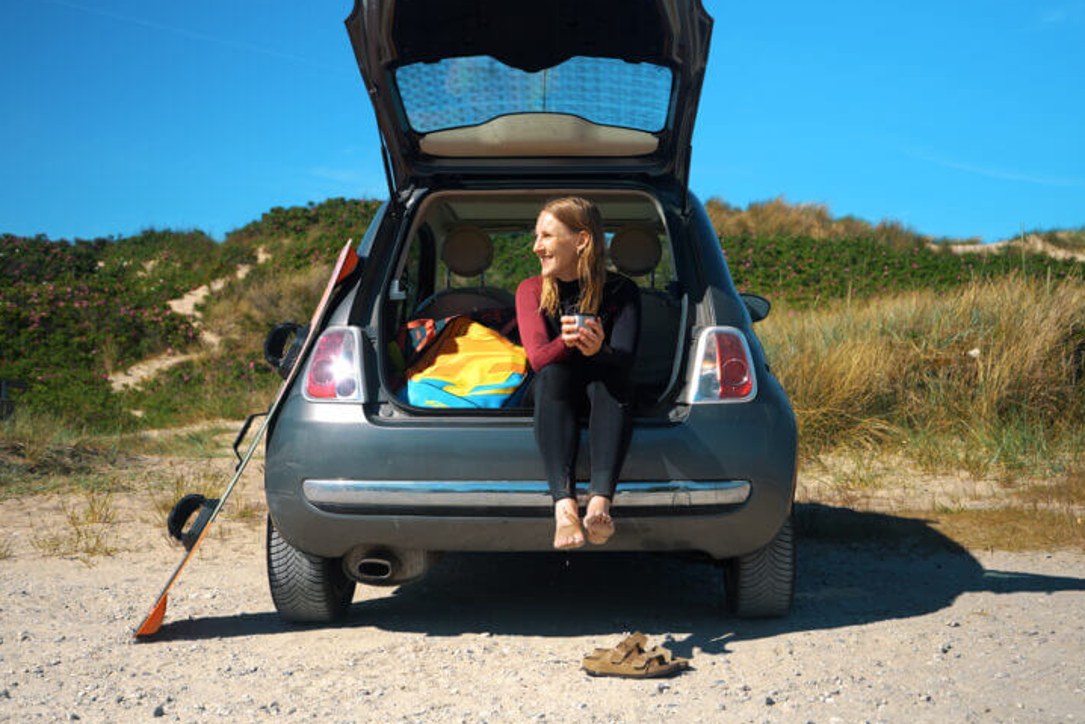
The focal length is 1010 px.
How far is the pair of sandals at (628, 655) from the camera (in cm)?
311.1
